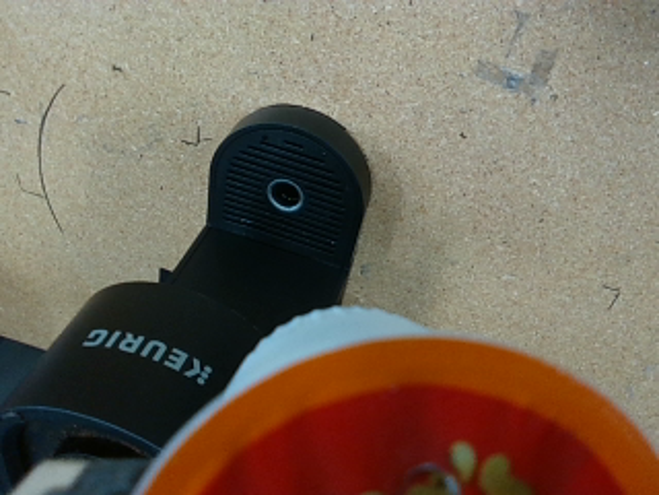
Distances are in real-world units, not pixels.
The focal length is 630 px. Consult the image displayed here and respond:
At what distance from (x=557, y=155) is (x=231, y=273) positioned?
0.794 feet

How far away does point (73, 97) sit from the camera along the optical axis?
495 mm

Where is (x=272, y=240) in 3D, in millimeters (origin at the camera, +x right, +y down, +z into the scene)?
(-53, -5, 492)

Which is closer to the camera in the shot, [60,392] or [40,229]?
[60,392]

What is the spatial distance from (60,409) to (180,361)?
0.049 m

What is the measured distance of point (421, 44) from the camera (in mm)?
400

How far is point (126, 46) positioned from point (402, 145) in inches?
8.28

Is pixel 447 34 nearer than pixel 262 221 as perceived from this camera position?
Yes

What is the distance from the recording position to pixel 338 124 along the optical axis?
1.468ft

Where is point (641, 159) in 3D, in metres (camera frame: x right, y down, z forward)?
(0.194, -0.056, 0.409)

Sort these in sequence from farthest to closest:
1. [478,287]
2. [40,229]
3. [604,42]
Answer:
[40,229] > [478,287] > [604,42]

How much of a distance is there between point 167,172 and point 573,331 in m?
0.353

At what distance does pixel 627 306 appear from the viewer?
1.579ft

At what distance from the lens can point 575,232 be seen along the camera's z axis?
1.489ft

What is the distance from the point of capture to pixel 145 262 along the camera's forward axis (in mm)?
590

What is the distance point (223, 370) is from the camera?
278mm

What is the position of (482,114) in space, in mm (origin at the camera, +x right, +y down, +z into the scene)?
(94, -87, 417)

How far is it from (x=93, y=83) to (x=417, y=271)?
290 millimetres

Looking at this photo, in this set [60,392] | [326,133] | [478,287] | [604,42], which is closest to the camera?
[60,392]

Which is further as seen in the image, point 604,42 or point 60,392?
point 604,42

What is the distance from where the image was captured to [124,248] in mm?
585

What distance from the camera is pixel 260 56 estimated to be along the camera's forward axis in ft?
1.420

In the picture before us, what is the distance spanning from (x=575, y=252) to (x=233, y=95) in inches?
10.80
